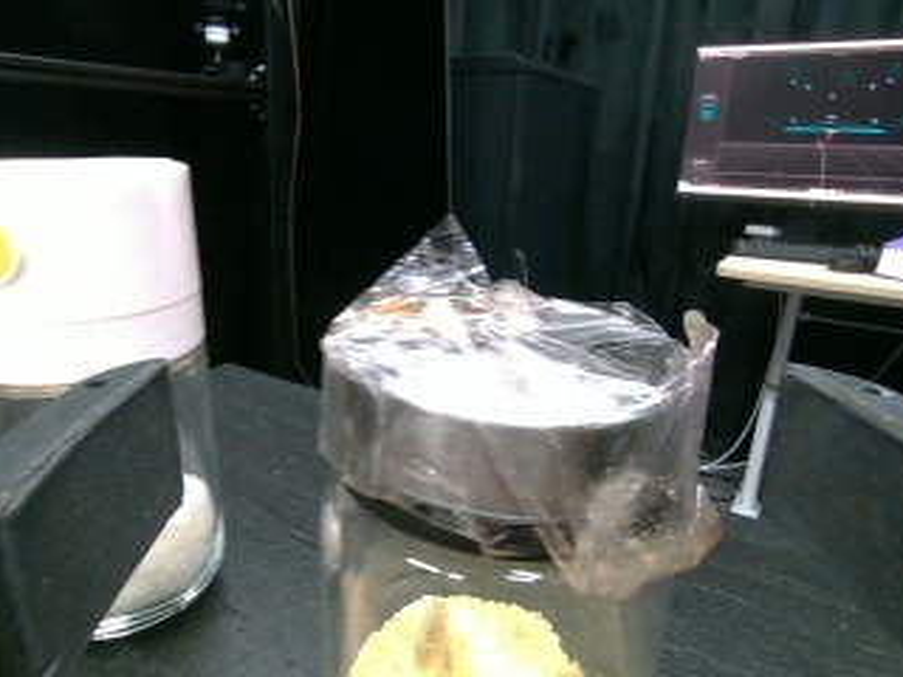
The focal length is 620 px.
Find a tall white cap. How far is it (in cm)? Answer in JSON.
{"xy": [55, 260], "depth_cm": 13.1}
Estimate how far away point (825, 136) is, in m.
1.399
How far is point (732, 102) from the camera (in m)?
1.471
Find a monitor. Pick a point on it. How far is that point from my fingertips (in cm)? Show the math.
Where the fingertips would meet: at (462, 374), depth ~ 11.2 cm
Monitor: at (856, 119), depth ~ 136.4 cm
Forward = object depth - fingertip depth = 136.4 - 11.2 = 125.2 cm
Right of the fingertips ~ 98.5 cm
Down from the fingertips ~ -49.7 cm
Total distance = sqrt(forward**2 + right**2 + down**2) = sqrt(125.2**2 + 98.5**2 + (-49.7)**2) = 166.9 cm
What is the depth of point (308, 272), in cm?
150.2
